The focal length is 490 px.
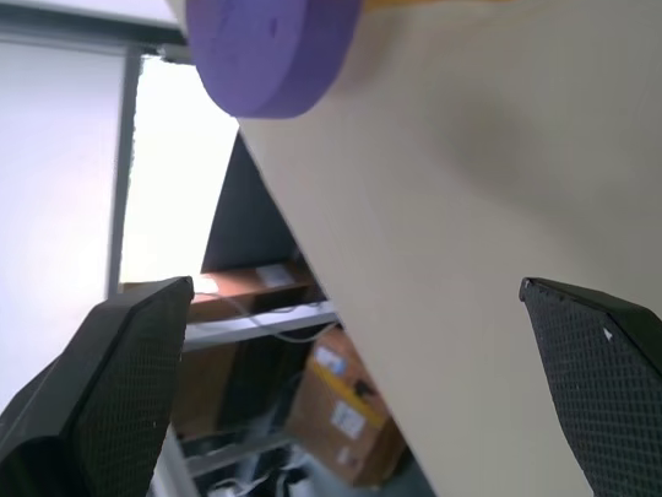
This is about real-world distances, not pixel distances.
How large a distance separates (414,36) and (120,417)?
0.581 ft

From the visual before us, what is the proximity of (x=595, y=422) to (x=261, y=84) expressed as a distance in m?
0.156

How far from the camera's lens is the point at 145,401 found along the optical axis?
0.074 metres

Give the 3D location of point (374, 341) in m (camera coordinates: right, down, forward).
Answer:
(0.021, 0.045, 0.237)

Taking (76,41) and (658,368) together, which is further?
(76,41)

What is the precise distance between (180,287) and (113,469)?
0.037 m

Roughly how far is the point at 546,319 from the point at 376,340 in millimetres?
146

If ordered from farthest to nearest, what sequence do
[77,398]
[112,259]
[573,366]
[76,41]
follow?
[112,259]
[76,41]
[573,366]
[77,398]

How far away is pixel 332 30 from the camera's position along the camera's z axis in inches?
6.55

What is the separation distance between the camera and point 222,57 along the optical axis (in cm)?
20.1

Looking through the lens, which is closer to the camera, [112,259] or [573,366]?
[573,366]

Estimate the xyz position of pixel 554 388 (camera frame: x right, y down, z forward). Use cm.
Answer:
(4.3, 2.7, 9.3)

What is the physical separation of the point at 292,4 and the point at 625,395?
14.7 centimetres

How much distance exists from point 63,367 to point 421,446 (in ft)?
0.619

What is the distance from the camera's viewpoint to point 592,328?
3.09 inches

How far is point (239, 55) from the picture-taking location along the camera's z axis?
0.627ft

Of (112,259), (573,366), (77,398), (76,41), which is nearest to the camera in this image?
(77,398)

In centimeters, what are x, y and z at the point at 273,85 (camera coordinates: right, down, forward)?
(-2.1, -6.0, 17.9)

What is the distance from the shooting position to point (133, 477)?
6.9 cm

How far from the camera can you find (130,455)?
6.9 centimetres

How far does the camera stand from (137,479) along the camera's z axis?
0.071 meters

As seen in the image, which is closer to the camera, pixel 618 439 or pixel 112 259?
pixel 618 439

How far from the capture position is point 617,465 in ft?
0.237
